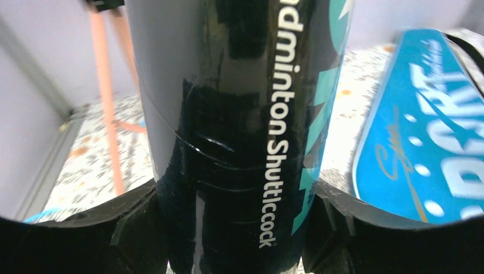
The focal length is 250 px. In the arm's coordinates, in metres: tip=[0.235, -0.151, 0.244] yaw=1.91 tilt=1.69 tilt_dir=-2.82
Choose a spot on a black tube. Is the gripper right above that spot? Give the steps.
Black tube: pixel (239, 58)
Where the gripper would land: below the picture
Gap right in the picture ≈ 0.010 m
Gap up in the picture ≈ -0.043 m (as if seen from straight overhead; perspective puts the point's pixel above the landing spot)
Picture right, in the arm's axes = (cos(yaw), sin(yaw)) = (cos(1.91), sin(1.91)) = (-0.333, 0.943)
Picture up, in the arm's axes = (-sin(yaw), cos(yaw)) = (-0.943, -0.333)
Move = gap right × picture right + gap up × picture up = 0.010 × (-0.333, 0.943) + (-0.043) × (-0.943, -0.333) = (0.037, 0.024) m
New position = tip + move = (0.235, -0.151) + (0.037, 0.024) = (0.272, -0.127) m
Distance to move = √(0.037² + 0.024²) = 0.044 m
Lined up (within 0.02 m)? 0.044 ≥ 0.02, so no
